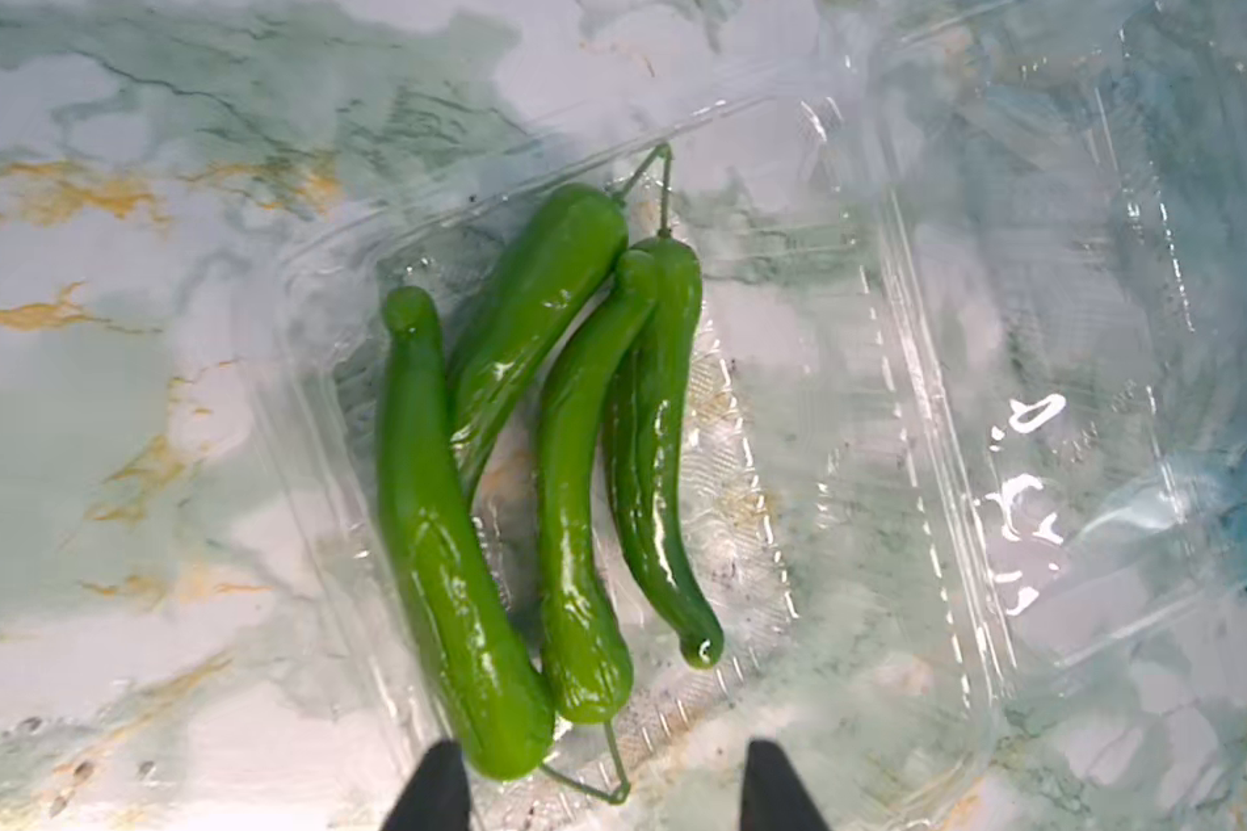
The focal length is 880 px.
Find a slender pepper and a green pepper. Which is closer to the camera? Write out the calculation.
Slender pepper: at (645, 407), depth: about 21.1 cm
Green pepper: at (479, 663), depth: about 18.7 cm
Depths: 18.7 < 21.1
Closer: green pepper
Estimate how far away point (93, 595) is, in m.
0.171
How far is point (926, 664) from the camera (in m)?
0.283
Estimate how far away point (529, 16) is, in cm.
21.6
